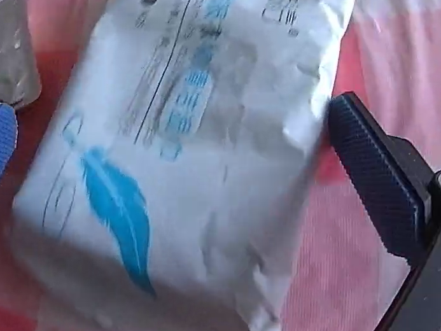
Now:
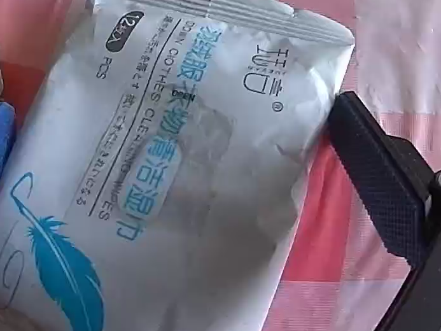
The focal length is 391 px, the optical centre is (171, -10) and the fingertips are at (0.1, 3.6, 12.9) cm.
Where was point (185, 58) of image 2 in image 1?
[210, 2]
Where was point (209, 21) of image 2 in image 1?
out of view
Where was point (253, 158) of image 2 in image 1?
[275, 76]
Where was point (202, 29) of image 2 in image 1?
out of view
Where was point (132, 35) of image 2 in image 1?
out of view
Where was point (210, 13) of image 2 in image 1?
out of view
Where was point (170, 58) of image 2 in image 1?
[198, 4]
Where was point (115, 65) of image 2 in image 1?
[151, 15]
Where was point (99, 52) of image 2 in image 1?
[136, 7]
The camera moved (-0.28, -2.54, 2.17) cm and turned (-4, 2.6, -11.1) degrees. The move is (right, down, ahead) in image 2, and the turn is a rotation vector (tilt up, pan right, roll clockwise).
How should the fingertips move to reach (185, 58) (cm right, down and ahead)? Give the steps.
Same point in image 1: (210, 2)
Lens distortion: small
Without the rotation = (210, 2) rotated by (4, -2.6, 11.1) degrees = (192, -20)
Disparity in y = -20 - 58 = -78 px
Pixels from centre = -20 - (-10) = -10 px
Depth = (focal length · move down - pixels from centre · move ahead) / disparity = (391 · (-2.54) - (-10) · 2.17) / (-78) = (-993.14 - (-21.7)) / (-78) = -971.44 / (-78) = 12.5 cm
Right of the camera = (x - centre x) · depth / focal length = (185 - 171) · 12.5 / 391 = 0.4 cm
Down from the camera = (y - centre y) · depth / focal length = (58 - (-10)) · 12.5 / 391 = 2.2 cm
From the fingertips = (right, down, depth) - fingertips = (0.4, 2.2, 12.5) - (0.1, 3.6, 12.9) = (0.3, -1.4, -0.4) cm
If I closed now, would that point be between the fingertips? maybe
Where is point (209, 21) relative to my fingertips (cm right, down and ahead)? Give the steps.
Same point in image 1: out of view, so can't triangulate
Depth ≈ 12.2 cm
Right of the camera = (x - centre x) · depth / focal length = (209 - 171) · 12.2 / 391 = 1.2 cm
Down from the camera = (y - centre y) · depth / focal length = (21 - (-10)) · 12.2 / 391 = 1.0 cm
From the fingertips = (right, down, depth) - fingertips = (1.2, 1.0, 12.2) - (0.1, 3.6, 12.9) = (1.1, -2.6, -0.7) cm
If I closed now, would that point be between the fingertips? no
